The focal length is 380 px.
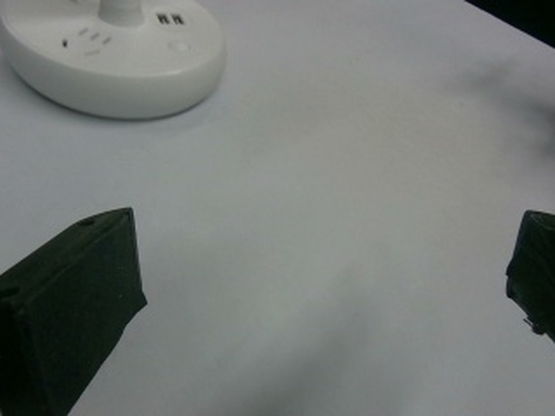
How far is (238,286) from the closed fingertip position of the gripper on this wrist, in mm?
60

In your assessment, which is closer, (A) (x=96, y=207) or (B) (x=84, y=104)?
(A) (x=96, y=207)

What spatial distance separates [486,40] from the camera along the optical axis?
0.44 meters

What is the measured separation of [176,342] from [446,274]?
0.14 m

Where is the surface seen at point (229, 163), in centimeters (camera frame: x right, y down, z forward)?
(-2.5, -2.4, 20.4)

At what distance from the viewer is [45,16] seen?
0.20 m

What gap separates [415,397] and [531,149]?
24.6cm

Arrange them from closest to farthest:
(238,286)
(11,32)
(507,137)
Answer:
(238,286) → (11,32) → (507,137)

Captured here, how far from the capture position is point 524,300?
7.8cm

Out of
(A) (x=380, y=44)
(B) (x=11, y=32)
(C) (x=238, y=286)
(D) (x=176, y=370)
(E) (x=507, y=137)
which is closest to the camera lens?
(D) (x=176, y=370)

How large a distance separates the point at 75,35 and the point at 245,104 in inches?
3.84

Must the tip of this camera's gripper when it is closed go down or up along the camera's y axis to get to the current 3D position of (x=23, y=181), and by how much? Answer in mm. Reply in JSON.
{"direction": "up", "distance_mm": 19}

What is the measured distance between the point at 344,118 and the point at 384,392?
0.17m

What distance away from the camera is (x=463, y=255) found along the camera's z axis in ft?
0.67

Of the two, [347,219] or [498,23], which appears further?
[498,23]

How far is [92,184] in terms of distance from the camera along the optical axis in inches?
6.85

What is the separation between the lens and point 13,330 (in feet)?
0.18

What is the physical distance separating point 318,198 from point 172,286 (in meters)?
0.09

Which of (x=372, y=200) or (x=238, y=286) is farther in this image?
(x=372, y=200)

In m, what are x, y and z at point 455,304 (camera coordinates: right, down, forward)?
(0.087, 0.047, 0.182)

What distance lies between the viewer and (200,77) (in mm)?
210

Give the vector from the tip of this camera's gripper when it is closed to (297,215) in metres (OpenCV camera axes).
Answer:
(-0.003, -0.004, 0.079)

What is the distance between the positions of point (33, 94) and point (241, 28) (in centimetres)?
16.6

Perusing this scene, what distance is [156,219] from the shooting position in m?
0.17

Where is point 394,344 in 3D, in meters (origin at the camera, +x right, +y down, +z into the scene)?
(0.050, 0.059, 0.160)

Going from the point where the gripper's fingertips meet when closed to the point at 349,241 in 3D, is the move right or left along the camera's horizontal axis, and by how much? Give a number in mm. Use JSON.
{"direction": "right", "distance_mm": 24}

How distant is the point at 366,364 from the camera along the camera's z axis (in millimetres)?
151
